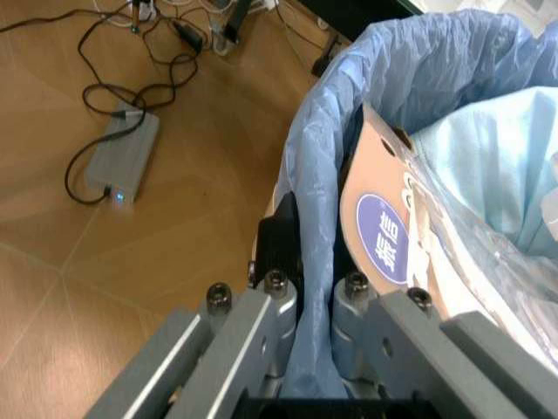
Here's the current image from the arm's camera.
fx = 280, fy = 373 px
(1) At what distance from the camera does the power brick at x=122, y=157 appear?
Solution: 34 inches
(2) Point x=255, y=178 vs point x=75, y=341: is the first one nearer the camera?
Solution: no
(3) From the viewpoint of this shot, is point x=198, y=155 under 80 inches away?
Solution: yes
